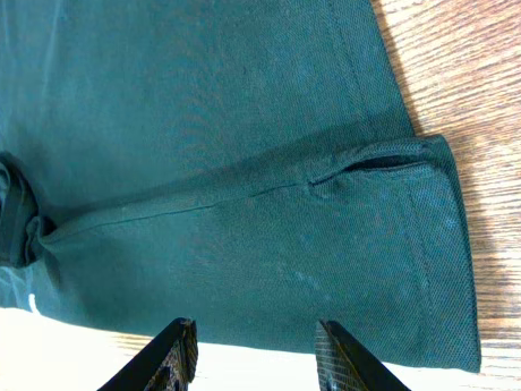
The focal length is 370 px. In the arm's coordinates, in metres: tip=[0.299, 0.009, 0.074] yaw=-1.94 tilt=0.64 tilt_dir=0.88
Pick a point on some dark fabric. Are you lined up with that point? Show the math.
Dark fabric: at (195, 119)
Where the gripper would land if lowered vertically: (368, 244)
Gap right in the image ≈ -0.107 m
Gap up in the image ≈ 0.052 m
Image right, in the arm's axes = (cos(yaw), sin(yaw)) = (cos(-1.94), sin(-1.94)) = (-0.361, -0.933)
Image up, in the arm's axes = (-sin(yaw), cos(yaw)) = (0.933, -0.361)
Move = gap right · image right + gap up · image up = -0.107 · (-0.361, -0.933) + 0.052 · (0.933, -0.361) = (0.087, 0.081) m
New position = tip + move = (0.299, 0.009) + (0.087, 0.081) = (0.386, 0.090) m
Distance to move = √(0.087² + 0.081²) = 0.119 m
Lined up (within 0.02 m)? 0.119 ≥ 0.02, so no
